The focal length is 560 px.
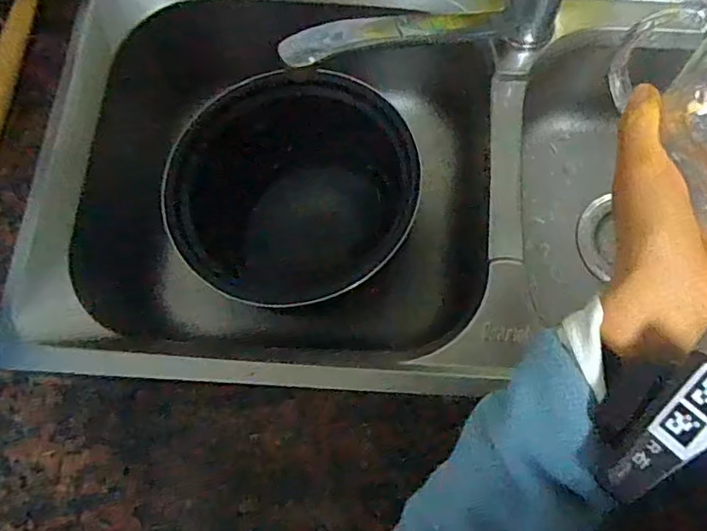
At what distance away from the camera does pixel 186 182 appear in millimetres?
537

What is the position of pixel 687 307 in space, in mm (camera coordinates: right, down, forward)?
(156, 19, 252)

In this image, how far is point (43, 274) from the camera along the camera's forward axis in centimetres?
48.7

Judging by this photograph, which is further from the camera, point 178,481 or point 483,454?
point 178,481

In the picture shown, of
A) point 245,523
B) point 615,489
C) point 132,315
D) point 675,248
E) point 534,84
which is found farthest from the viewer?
point 534,84

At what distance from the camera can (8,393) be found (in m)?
0.466

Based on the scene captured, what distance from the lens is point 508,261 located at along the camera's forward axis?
46.1 centimetres

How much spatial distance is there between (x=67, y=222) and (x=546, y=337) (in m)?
0.415

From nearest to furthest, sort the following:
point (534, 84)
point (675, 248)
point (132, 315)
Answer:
point (675, 248) → point (132, 315) → point (534, 84)

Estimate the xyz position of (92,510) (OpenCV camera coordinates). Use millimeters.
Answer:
(-190, 179, 444)

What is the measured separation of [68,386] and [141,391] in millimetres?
60

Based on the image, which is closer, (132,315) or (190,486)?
(190,486)

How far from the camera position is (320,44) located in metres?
0.380

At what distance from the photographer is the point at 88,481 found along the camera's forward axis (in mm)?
448

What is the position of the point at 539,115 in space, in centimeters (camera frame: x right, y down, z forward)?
(22.2, -17.8, 64.0)

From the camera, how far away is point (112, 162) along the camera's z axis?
21.29 inches

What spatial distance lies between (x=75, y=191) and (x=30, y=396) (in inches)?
6.80

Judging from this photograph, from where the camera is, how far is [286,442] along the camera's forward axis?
44.0 cm

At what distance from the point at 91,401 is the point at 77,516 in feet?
0.267

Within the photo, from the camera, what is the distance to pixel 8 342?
0.474 m

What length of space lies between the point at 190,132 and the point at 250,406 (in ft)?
0.886

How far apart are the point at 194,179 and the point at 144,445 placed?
0.238 metres

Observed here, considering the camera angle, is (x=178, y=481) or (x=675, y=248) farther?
(x=178, y=481)
